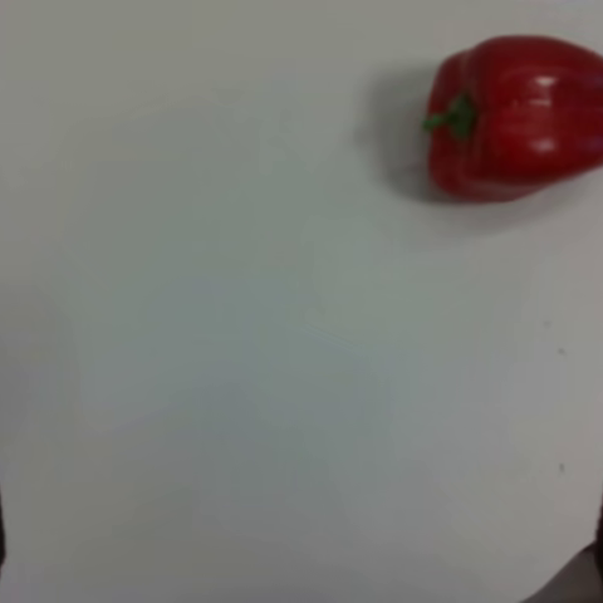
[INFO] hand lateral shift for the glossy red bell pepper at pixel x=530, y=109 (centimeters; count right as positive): +10
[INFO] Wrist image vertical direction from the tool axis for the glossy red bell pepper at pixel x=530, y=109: up
